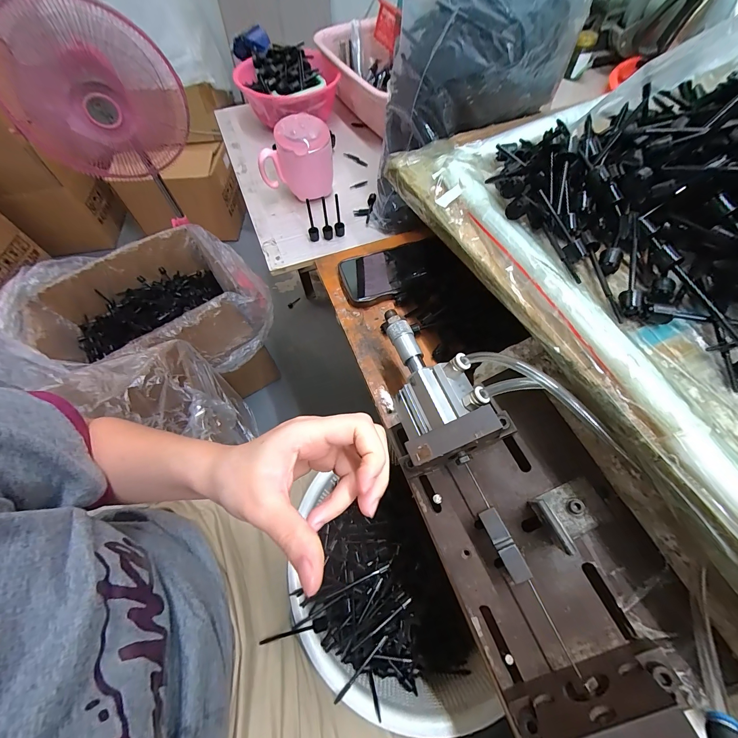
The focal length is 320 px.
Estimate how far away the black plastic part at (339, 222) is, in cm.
46.8
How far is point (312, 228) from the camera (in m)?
0.46
